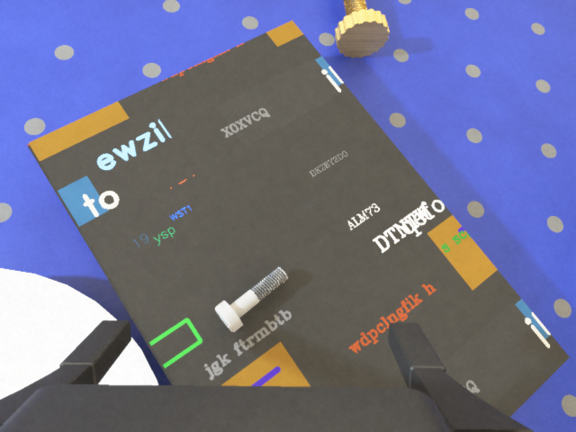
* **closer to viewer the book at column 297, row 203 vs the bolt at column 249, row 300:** The bolt
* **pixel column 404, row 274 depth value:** 18.2 centimeters
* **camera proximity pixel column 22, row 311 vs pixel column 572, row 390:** Pixel column 22, row 311
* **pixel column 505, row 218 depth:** 23.1 centimeters
